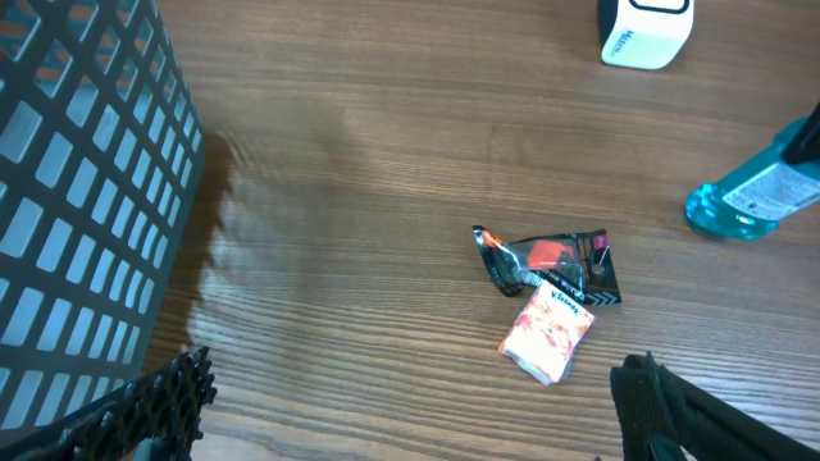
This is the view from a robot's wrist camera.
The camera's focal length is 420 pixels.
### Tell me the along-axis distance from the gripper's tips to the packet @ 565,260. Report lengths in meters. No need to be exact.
Around 0.26 meters forward.

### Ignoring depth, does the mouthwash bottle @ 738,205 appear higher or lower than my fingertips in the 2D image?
The mouthwash bottle @ 738,205 is higher in the 2D image.

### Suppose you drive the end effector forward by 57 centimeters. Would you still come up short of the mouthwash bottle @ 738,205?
No

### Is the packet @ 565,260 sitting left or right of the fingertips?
Should be right.

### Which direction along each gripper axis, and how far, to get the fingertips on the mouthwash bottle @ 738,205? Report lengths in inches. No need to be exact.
It's 12 inches right, 3 inches down and 11 inches forward in the gripper's frame.

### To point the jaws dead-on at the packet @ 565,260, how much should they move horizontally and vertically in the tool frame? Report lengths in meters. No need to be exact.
Aligning the claw with the packet @ 565,260 in gripper coordinates takes 0.14 meters right and 0.12 meters down.

